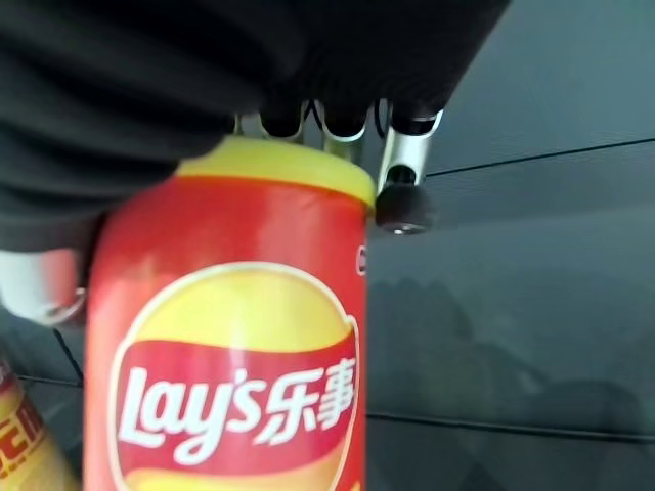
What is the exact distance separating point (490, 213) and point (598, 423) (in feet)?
0.569

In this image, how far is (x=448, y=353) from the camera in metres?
0.246

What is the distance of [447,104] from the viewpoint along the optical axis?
0.177 m

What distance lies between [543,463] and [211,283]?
0.911 ft

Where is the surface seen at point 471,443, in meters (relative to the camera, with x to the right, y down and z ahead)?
(0.123, 0.141, 0.250)

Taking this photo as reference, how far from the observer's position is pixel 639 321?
7.54 inches

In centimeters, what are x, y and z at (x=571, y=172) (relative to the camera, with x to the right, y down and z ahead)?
(13.8, -4.7, 17.3)

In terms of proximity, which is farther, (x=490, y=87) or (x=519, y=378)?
(x=519, y=378)

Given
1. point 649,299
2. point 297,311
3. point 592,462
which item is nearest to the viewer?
point 297,311

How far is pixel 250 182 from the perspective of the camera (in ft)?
0.211

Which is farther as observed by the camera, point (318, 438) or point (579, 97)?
point (579, 97)

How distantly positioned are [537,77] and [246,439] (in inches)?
7.97

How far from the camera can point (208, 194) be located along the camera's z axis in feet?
0.208

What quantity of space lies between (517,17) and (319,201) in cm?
16.4

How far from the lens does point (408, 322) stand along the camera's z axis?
0.247 m

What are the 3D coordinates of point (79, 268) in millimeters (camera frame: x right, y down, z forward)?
(-52, 2, 72)

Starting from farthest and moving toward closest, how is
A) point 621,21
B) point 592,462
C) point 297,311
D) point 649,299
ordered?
point 592,462, point 649,299, point 621,21, point 297,311

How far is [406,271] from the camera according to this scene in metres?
0.230

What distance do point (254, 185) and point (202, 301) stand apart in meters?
0.025

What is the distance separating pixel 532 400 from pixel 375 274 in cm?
14.7

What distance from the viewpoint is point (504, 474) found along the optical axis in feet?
0.742

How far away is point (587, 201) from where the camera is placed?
0.577ft

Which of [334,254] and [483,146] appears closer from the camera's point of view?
[334,254]
